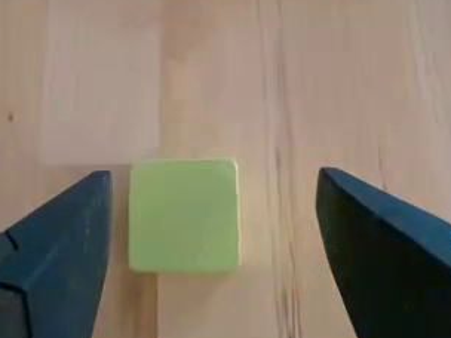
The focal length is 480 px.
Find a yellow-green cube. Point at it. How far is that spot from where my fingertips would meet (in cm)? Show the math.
Where the fingertips would meet: at (219, 188), depth ≈ 10.9 cm
Yellow-green cube: at (184, 215), depth ≈ 13.1 cm
Forward = object depth - fingertip depth = 13.1 - 10.9 = 2.2 cm
Right of the fingertips ≈ -0.7 cm
Down from the fingertips ≈ 1.1 cm
Straight-line distance = sqrt(forward^2 + right^2 + down^2) = sqrt(2.2^2 + (-0.7)^2 + 1.1^2) = 2.6 cm
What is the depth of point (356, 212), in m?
0.086
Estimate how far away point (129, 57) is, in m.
0.179
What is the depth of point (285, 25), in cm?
17.5
